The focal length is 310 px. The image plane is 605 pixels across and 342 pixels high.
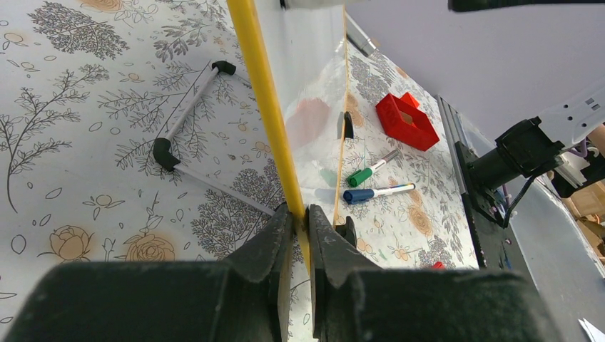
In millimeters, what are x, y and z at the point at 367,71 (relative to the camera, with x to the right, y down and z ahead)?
(121, -198, 588)

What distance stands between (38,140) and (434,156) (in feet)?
1.73

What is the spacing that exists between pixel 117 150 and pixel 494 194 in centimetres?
60.9

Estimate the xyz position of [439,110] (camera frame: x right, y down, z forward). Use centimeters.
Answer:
(32.7, -15.5, 73.5)

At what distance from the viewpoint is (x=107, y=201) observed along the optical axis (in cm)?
18.0

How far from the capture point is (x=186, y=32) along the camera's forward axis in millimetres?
322

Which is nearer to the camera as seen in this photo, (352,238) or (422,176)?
(352,238)

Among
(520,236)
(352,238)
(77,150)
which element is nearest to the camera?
(77,150)

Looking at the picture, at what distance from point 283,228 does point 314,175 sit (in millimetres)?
64

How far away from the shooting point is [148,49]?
0.27 meters

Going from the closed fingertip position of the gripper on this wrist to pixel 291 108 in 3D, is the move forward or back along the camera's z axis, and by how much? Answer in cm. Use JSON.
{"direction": "back", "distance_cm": 3.3}

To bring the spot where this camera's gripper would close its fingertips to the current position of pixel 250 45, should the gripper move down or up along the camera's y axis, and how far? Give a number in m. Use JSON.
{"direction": "up", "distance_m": 0.052}

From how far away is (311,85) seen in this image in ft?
0.52

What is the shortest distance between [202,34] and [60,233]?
25.9 cm

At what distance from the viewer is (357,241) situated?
0.953 feet

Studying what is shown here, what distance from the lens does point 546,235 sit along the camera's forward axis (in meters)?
0.65

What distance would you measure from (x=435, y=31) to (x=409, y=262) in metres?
0.62

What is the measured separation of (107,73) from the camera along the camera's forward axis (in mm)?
233

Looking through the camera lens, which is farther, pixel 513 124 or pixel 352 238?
pixel 513 124

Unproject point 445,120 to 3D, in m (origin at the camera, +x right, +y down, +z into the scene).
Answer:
(0.330, -0.125, 0.712)

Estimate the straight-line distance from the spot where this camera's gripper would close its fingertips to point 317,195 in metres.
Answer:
0.03

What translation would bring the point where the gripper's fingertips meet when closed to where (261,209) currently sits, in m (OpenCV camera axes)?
(-0.032, 0.009, 0.095)

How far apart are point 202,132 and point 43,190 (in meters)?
0.12

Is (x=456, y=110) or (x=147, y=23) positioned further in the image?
(x=456, y=110)

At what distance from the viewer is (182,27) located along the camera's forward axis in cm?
32.3

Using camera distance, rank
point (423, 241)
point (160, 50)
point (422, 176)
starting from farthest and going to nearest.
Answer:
point (422, 176) > point (423, 241) > point (160, 50)

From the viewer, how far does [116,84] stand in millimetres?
232
